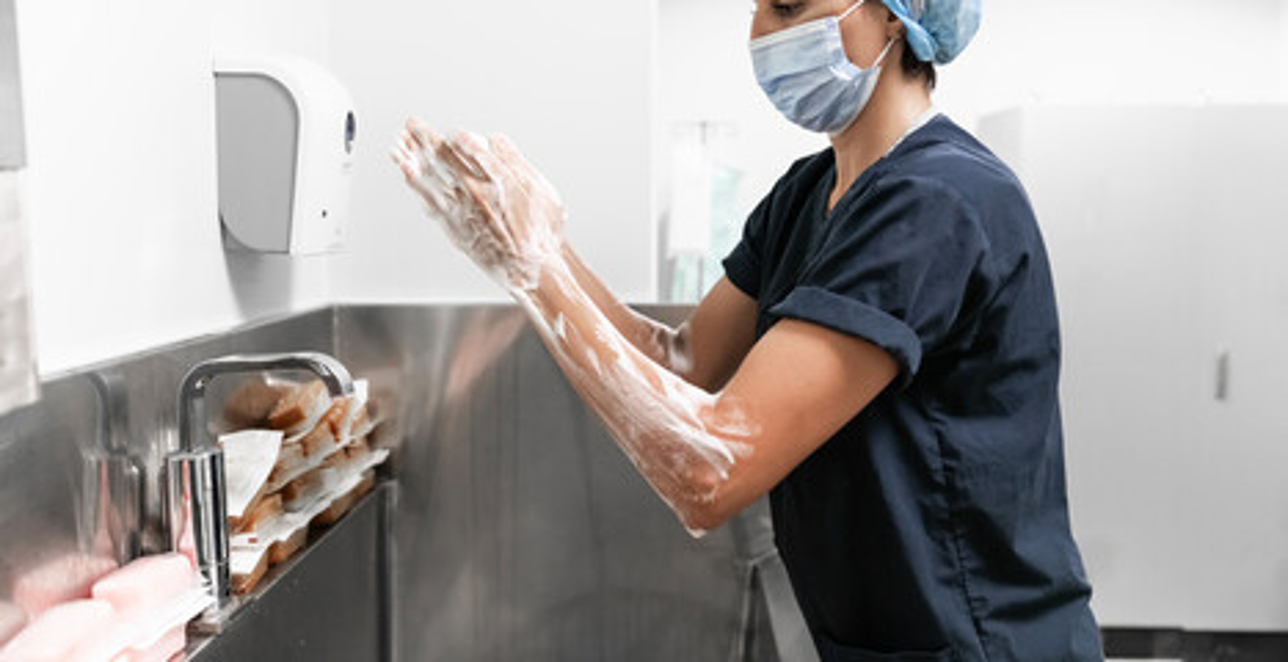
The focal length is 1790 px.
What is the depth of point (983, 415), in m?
1.768
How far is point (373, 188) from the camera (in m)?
2.513
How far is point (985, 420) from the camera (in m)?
1.768
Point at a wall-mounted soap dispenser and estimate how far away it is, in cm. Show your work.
Pixel: (282, 153)
Edge pixels: (274, 56), (293, 252)
Span in pixels = sqrt((293 - 274)**2 + (252 - 56)**2) = 197 px
Physical span ~ 23.0 cm
Depth = focal length * physical span / span in pixels = 1790 * 23.0 / 197 = 209.0 cm
